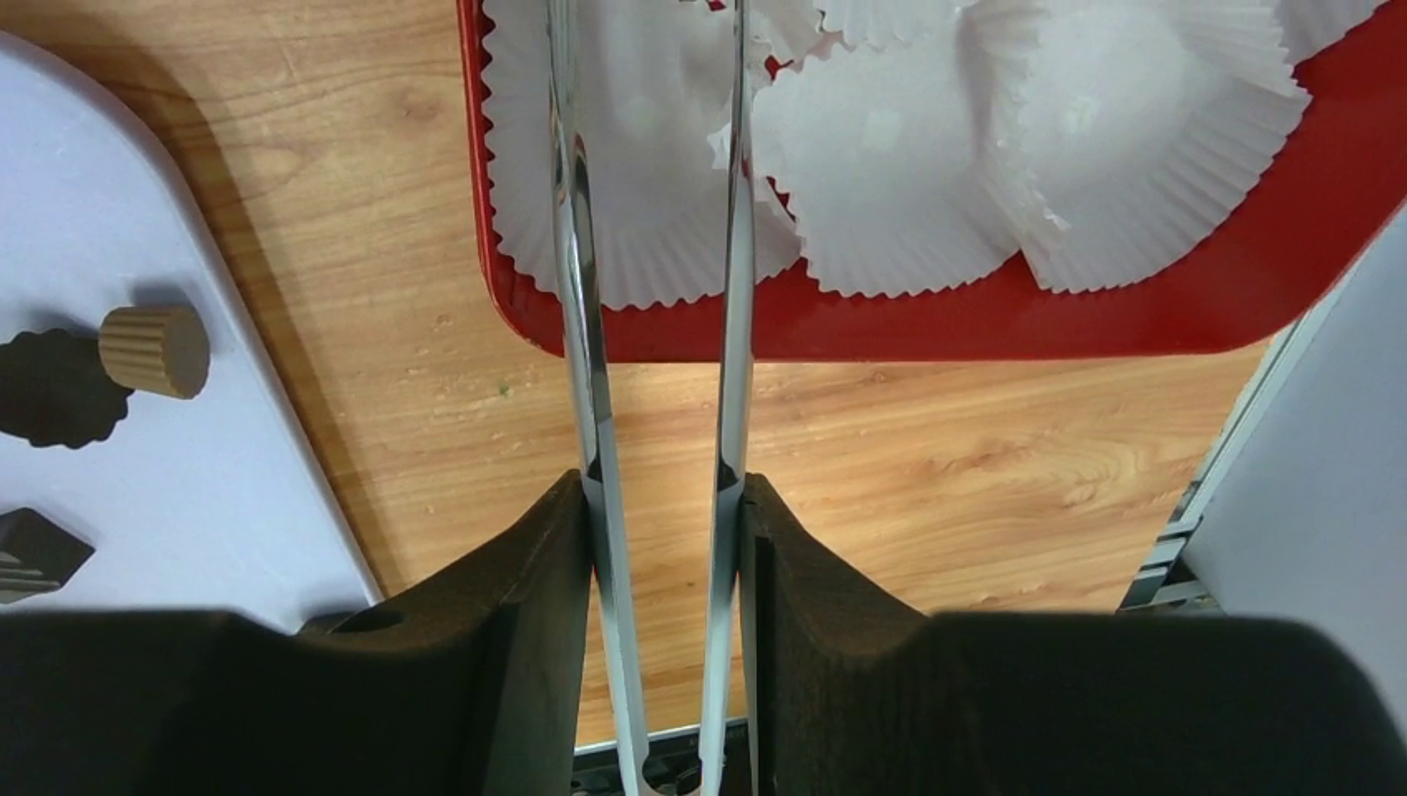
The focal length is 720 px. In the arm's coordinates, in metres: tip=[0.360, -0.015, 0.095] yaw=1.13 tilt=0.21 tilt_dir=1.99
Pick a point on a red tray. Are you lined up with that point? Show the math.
Red tray: at (1223, 299)
Where the gripper would land: (640, 297)
Error right in the image: about 0.139 m
Error up in the image: about 0.017 m
Image right, in the arm's axes = (cos(yaw), sin(yaw)) = (cos(1.13), sin(1.13)) = (0.427, 0.904)
Image up, in the arm's axes = (-sin(yaw), cos(yaw)) = (-0.904, 0.427)
Move = error right * image right + error up * image up = 0.139 * (0.427, 0.904) + 0.017 * (-0.904, 0.427) = (0.044, 0.133) m
Target = tip + move = (0.360, -0.015) + (0.044, 0.133) = (0.404, 0.118) m
Distance to move = sqrt(0.044^2 + 0.133^2) = 0.140 m
Lined up (within 0.02 m)? 0.140 >= 0.02, so no
